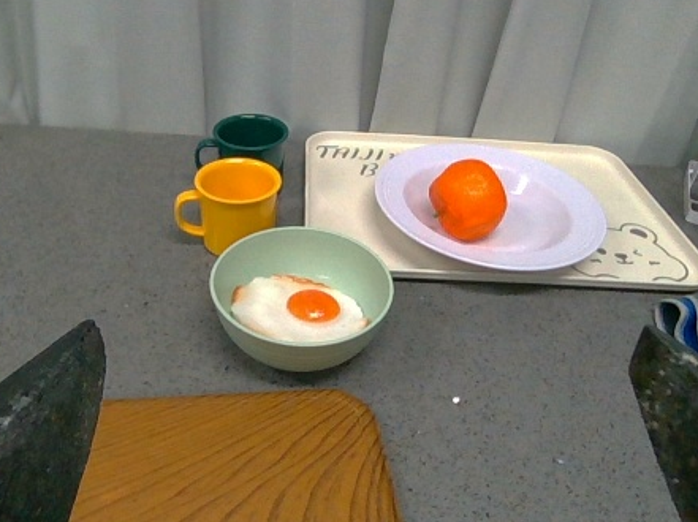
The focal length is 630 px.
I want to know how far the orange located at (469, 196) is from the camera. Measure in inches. 22.5 in
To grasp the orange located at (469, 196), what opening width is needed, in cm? 6.6 cm
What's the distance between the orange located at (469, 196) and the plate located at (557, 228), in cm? 12.2 cm
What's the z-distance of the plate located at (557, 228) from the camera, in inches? 24.8 in
